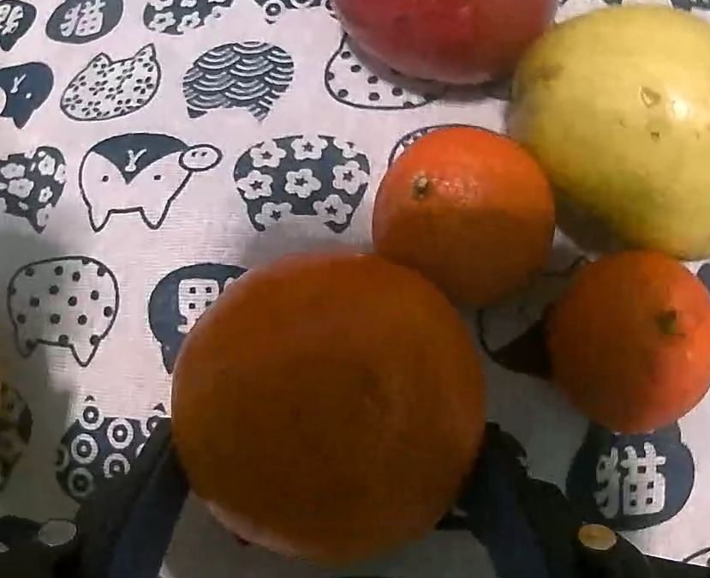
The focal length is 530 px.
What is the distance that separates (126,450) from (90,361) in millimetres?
30

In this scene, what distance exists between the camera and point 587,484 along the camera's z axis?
12.8 cm

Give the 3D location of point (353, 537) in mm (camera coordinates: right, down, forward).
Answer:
(0, 46, 90)

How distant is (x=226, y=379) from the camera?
91 millimetres

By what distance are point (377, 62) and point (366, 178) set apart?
46 mm

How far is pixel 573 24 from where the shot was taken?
11.5cm

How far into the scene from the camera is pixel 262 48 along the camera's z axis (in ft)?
0.58

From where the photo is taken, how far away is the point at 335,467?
8.7 cm

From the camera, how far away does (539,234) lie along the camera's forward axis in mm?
117

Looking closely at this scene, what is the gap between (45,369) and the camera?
0.482 feet

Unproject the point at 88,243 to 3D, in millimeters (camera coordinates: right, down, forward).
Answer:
(-87, -15, 157)

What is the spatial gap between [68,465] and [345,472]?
0.10m

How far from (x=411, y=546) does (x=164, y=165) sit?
13.8 centimetres

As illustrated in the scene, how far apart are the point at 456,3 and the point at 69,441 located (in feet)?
0.55

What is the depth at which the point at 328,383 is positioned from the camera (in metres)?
0.09

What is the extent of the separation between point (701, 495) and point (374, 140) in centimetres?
14.9

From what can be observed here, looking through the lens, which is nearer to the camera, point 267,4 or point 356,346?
point 356,346

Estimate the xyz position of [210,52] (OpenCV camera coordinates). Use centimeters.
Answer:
(-5.3, -8.8, 17.7)

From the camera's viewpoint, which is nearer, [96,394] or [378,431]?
[378,431]

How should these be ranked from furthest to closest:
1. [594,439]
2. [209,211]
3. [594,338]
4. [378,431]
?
[209,211], [594,439], [594,338], [378,431]

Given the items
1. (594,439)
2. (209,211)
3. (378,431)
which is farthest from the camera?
(209,211)

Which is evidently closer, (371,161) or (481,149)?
(481,149)

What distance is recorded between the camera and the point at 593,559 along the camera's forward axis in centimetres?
6.9
